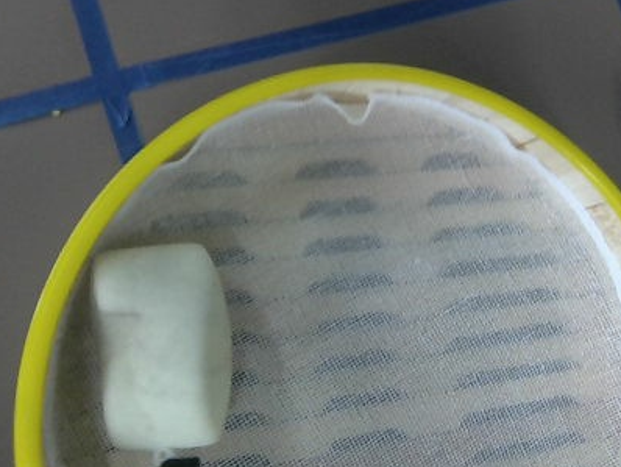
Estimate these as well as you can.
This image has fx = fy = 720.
[request] distance camera the surface at [528, 141]
I need it in cm.
[reply] 25.9 cm
[request] Compute the depth of the surface at [556, 160] in camera coordinates. I need it in cm.
[reply] 25.8 cm
[request] How much distance lies between the surface at [481, 122] and the surface at [556, 160], point to point in cm?
[reply] 3.1 cm
[request] From the camera, how far is the surface at [231, 414] in cm?
[reply] 25.4 cm
[request] How far away from the viewer does the surface at [613, 383] sit in cm?
[reply] 27.4 cm
[request] If I'm looking through this camera, how far away is the surface at [481, 122] in cm?
[reply] 26.4 cm
